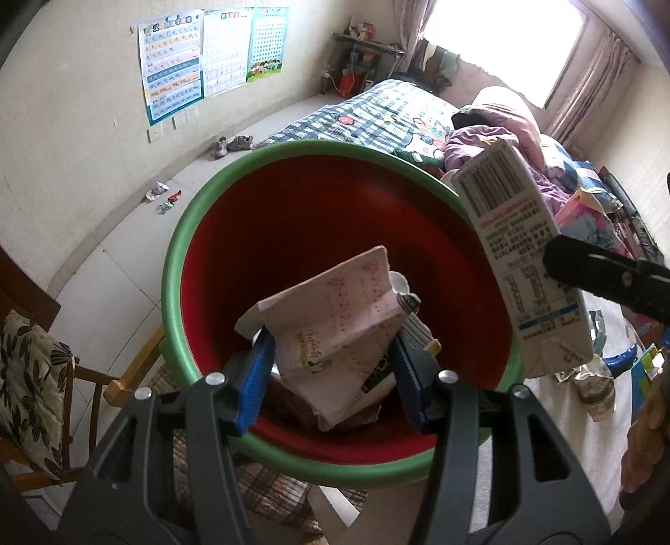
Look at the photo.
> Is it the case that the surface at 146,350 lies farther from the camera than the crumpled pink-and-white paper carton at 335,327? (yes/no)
Yes
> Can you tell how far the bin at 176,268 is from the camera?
12.7 centimeters
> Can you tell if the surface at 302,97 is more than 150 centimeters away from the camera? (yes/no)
Yes
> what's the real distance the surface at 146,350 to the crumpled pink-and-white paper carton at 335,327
44.9 centimeters
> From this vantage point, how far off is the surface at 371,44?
184.0 centimeters
